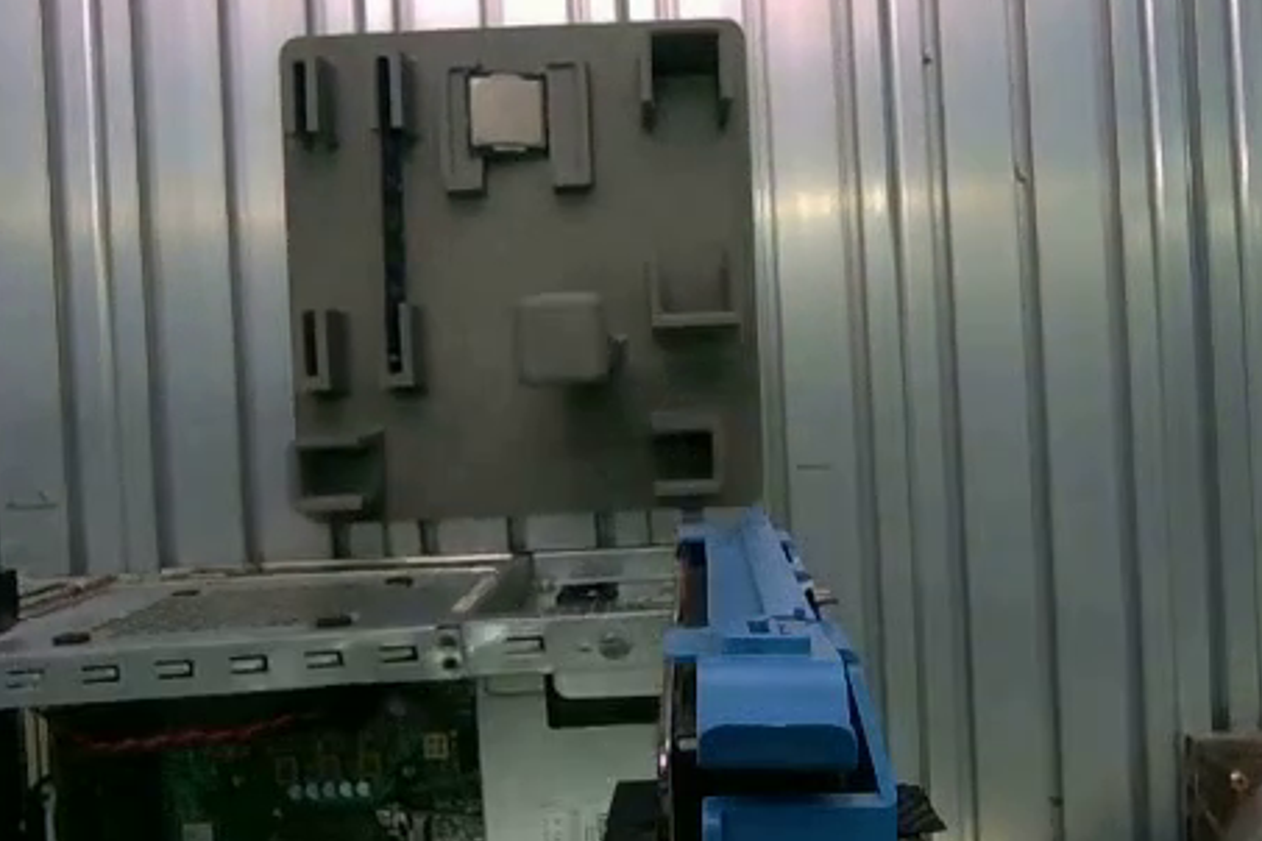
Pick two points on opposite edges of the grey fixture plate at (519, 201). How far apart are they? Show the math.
Actual size ≈ 21.7 cm
Edges: (512, 28), (530, 512)
Size in pixels = √((530 - 512)² + (512 - 28)²) = 484 px
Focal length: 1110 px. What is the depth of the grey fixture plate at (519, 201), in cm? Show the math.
Depth = focal length · actual size / size in pixels = 1110 · 21.7 / 484 = 49.8 cm
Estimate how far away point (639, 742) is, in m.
0.343
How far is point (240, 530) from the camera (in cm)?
50.0
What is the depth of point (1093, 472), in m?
0.507
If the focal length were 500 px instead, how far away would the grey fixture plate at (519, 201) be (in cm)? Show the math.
Depth = focal length · actual size / size in pixels = 500 · 21.7 / 484 = 22.4 cm
